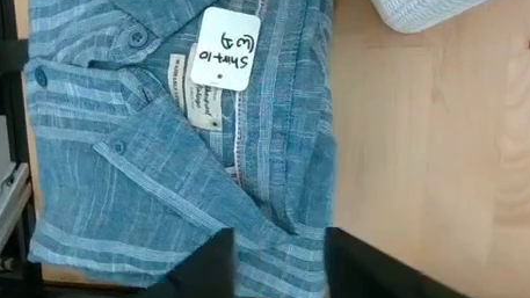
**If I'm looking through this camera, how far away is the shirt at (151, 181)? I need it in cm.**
24.2 cm

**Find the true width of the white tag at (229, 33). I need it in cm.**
3.5 cm

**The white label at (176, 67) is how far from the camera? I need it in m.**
0.231 m

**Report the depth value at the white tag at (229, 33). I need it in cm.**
22.5 cm

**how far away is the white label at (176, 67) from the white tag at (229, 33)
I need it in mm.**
38 mm

